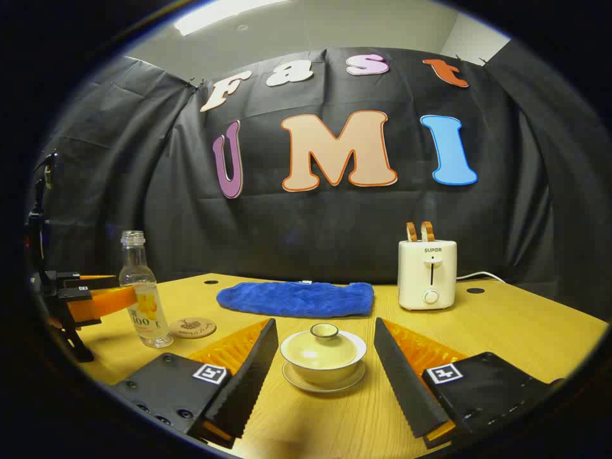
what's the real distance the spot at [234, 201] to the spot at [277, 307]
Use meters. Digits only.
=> 0.561
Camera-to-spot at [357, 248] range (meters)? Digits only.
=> 0.679
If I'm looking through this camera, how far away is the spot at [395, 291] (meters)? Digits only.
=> 0.577
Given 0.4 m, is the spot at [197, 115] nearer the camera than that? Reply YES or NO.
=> NO
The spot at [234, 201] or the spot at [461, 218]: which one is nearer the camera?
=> spot at [461, 218]
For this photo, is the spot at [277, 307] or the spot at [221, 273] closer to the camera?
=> spot at [277, 307]
